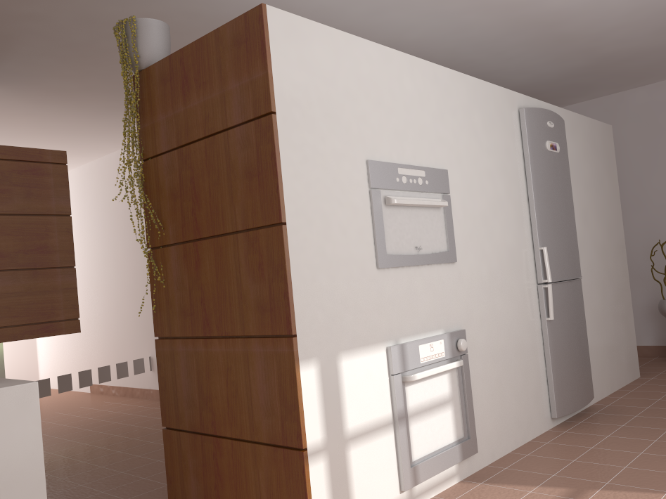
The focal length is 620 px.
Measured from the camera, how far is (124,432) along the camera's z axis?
4.64 meters

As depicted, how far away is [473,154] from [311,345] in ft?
5.11

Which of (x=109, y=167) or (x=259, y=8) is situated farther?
(x=109, y=167)

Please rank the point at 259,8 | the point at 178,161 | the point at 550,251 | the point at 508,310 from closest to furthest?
1. the point at 259,8
2. the point at 178,161
3. the point at 508,310
4. the point at 550,251

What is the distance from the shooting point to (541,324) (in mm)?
3659

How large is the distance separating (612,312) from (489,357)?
6.07 feet

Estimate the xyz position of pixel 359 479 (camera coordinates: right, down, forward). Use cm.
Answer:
(10, 88, 237)

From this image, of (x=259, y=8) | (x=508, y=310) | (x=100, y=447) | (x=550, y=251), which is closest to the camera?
(x=259, y=8)

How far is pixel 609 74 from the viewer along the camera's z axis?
5310mm

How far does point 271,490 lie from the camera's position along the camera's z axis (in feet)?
7.53

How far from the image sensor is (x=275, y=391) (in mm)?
2263

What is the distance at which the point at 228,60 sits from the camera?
2391 millimetres

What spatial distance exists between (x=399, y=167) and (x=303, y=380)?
107 centimetres

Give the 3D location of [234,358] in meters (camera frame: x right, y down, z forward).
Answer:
(-0.38, 0.42, 2.42)

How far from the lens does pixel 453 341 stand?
115 inches

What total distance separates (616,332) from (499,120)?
2.05m

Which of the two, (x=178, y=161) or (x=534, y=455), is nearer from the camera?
(x=178, y=161)

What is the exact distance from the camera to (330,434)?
228cm

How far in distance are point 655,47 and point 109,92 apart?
4070 millimetres

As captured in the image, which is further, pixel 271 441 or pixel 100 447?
pixel 100 447

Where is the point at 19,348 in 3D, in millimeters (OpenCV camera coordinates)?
(-4114, 1306, 8172)

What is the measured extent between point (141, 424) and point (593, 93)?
4960 millimetres

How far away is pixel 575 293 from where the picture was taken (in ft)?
12.9
